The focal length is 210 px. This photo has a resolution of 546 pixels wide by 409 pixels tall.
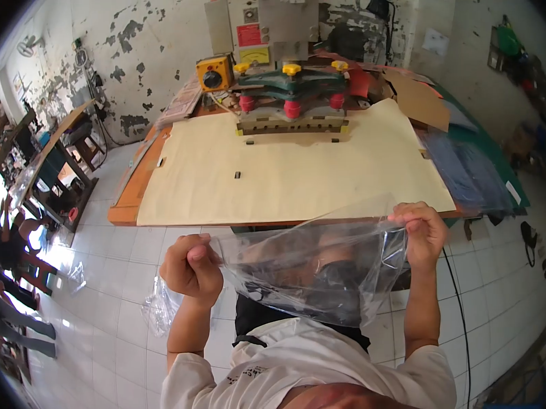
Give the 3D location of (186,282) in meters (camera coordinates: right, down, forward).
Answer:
(-0.094, 0.083, 0.205)

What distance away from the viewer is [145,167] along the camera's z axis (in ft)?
2.129

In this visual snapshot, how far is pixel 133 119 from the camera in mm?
2357

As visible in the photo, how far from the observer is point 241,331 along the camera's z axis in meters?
0.580

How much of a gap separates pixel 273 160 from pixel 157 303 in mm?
1242

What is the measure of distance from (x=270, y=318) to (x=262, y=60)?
83.9cm

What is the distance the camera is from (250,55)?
2.011 feet

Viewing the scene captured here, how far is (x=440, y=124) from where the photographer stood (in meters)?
0.588

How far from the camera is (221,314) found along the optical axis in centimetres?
118.4

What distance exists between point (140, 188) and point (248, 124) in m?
0.404

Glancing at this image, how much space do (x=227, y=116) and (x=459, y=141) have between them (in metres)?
0.972

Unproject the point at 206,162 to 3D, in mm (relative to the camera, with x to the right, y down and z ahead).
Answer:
(-200, -126, 609)

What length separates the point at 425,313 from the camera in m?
0.286

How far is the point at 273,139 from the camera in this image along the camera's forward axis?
0.648 meters

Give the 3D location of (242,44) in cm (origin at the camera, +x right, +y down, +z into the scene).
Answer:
(-11.3, -56.0, 57.6)

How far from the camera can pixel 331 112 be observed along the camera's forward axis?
493 millimetres
